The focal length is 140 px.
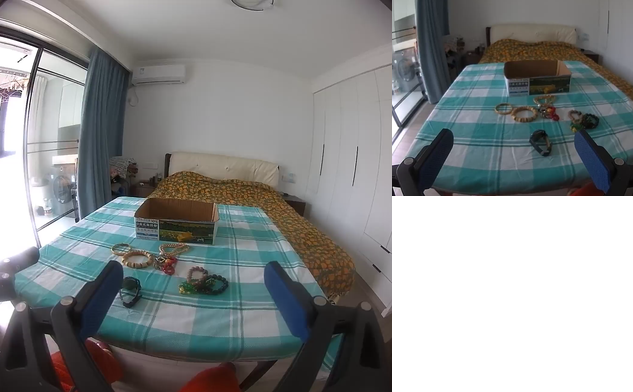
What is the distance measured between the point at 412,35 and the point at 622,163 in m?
2.833

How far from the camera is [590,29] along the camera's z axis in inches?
99.44

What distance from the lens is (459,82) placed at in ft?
2.442

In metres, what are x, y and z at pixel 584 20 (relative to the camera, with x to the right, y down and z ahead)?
(1.529, -1.602, 2.434)

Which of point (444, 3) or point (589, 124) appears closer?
point (589, 124)

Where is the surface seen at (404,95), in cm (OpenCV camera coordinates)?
(-148.4, -0.3, 158.7)

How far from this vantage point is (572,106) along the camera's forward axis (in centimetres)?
52.3

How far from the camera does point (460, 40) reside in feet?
8.147

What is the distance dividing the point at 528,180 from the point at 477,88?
505 millimetres

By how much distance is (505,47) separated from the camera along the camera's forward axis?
2.301m

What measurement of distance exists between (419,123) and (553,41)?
2.566 m

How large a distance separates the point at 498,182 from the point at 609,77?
165.0 cm

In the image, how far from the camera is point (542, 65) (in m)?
0.746

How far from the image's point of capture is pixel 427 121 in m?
0.456

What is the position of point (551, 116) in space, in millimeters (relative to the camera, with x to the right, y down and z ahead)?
(129, 62, 464)

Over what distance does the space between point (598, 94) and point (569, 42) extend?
229.9 centimetres

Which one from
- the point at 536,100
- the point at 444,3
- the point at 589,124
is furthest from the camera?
the point at 444,3

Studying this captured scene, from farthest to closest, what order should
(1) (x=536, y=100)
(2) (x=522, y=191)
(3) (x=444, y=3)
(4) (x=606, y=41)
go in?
(4) (x=606, y=41) → (3) (x=444, y=3) → (1) (x=536, y=100) → (2) (x=522, y=191)

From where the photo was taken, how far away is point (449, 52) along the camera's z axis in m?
2.256

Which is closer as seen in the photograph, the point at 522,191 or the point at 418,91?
the point at 522,191

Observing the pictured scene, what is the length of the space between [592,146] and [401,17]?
317.9 cm

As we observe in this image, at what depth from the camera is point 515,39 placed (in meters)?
2.461

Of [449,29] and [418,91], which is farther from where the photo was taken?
[449,29]
